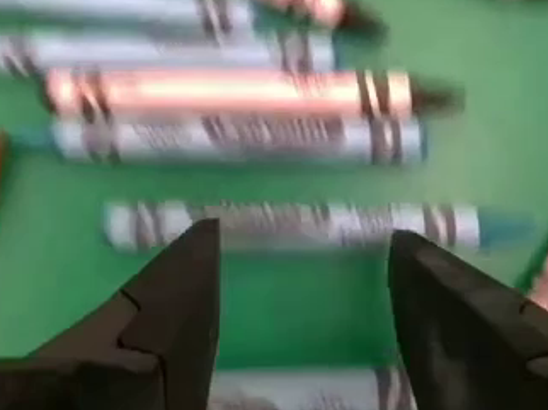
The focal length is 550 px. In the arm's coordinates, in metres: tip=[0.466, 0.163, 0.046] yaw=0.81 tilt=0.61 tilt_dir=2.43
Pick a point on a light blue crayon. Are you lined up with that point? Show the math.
Light blue crayon: at (296, 222)
Spot straight below the gripper: (301, 260)
Error right in the picture ≈ -0.001 m
Error up in the picture ≈ 0.009 m
Picture right, in the arm's axes = (cos(yaw), sin(yaw)) = (cos(0.81), sin(0.81)) = (0.689, 0.724)
Picture up, in the arm's axes = (-sin(yaw), cos(yaw)) = (-0.724, 0.689)
Move = error right × picture right + error up × picture up = -0.001 × (0.689, 0.724) + 0.009 × (-0.724, 0.689) = (-0.007, 0.005) m
Goal = tip + move = (0.466, 0.163) + (-0.007, 0.005) = (0.459, 0.168) m
Distance to move = √((-0.007)² + 0.005²) = 0.009 m
Lined up (within 0.02 m)? 0.009 < 0.02, so yes
